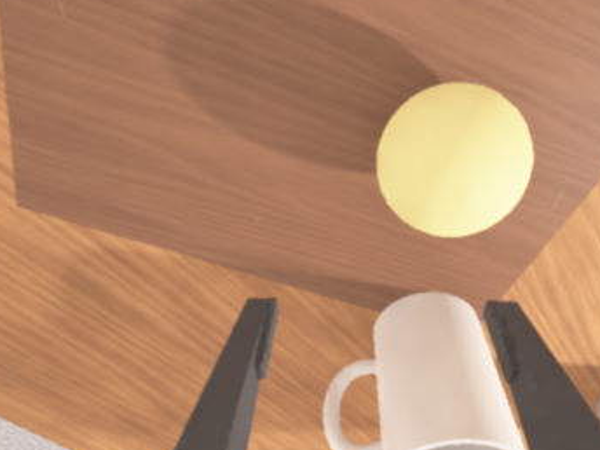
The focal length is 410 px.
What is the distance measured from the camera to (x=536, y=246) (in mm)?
238

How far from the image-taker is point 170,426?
379 millimetres

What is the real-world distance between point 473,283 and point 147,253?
211 millimetres

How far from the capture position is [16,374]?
35.1 cm

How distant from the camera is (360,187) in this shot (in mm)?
229

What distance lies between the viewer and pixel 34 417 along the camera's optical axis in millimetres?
386

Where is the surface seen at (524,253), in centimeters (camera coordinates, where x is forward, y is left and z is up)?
(24.2, -14.0, -1.8)

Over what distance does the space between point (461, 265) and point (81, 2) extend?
238mm

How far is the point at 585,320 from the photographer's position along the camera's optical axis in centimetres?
26.7

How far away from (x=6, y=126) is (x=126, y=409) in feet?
0.827

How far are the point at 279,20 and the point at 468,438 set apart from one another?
210 mm

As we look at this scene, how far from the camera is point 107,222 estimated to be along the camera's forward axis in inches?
10.20

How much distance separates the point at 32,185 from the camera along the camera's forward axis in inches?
9.85

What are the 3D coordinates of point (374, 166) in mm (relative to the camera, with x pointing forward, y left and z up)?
(222, -41, 31)

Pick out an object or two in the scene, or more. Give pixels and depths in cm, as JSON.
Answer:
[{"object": "mug", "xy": [435, 409], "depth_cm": 19.6}, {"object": "ball", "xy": [454, 159], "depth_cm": 15.0}]
